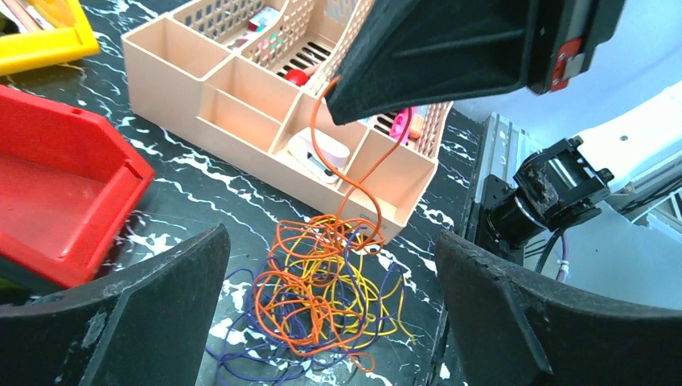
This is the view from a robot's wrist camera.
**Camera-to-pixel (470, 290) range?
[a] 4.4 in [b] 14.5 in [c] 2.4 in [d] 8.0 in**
a

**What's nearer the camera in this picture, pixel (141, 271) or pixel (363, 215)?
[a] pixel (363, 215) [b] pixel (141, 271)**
b

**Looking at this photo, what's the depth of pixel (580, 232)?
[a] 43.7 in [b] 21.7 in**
b

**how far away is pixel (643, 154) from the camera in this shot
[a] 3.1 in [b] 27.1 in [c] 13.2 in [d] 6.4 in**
c

